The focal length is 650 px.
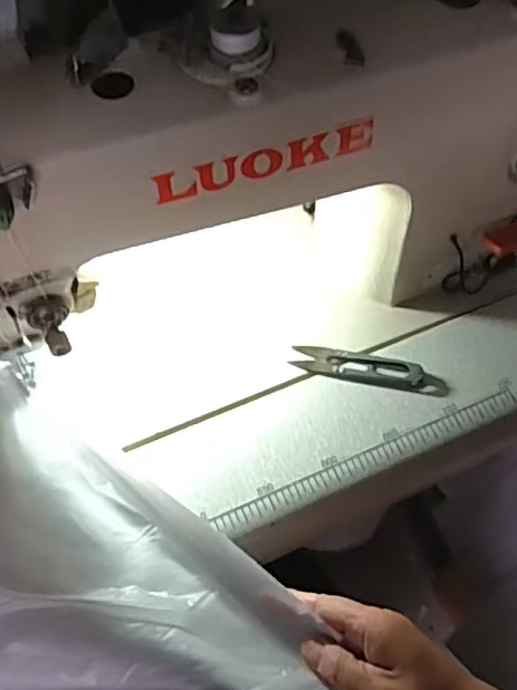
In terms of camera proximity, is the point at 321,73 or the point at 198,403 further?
the point at 198,403

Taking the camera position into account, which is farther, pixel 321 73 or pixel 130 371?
pixel 130 371

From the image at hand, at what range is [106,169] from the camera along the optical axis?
335 millimetres

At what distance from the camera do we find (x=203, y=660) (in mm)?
361

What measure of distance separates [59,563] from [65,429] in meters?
0.10

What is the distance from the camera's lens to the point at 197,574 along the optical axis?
405 millimetres

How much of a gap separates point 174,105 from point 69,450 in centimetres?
24.5

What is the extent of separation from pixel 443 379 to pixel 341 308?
9.9cm

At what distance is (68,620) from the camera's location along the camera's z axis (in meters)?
0.38

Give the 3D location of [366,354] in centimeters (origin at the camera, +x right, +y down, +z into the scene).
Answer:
(8.5, 1.0, 50.7)

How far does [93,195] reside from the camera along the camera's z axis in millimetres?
341

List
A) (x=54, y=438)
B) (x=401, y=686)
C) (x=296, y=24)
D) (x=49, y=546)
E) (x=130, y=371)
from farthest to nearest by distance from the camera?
1. (x=130, y=371)
2. (x=54, y=438)
3. (x=49, y=546)
4. (x=296, y=24)
5. (x=401, y=686)

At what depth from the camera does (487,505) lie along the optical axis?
71.8cm

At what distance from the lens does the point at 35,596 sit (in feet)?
1.27

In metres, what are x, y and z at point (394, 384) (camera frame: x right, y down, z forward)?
(0.106, 0.033, 0.501)

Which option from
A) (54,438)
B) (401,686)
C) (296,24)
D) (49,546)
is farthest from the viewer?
(54,438)

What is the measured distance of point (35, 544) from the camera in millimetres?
412

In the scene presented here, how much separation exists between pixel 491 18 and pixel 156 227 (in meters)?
0.22

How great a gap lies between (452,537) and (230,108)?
617 mm

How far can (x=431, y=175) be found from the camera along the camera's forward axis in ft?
1.38

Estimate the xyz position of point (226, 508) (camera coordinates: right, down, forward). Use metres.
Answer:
(-0.022, 0.116, 0.448)

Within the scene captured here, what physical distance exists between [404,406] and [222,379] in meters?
0.14

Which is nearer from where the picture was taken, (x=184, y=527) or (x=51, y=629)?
(x=51, y=629)
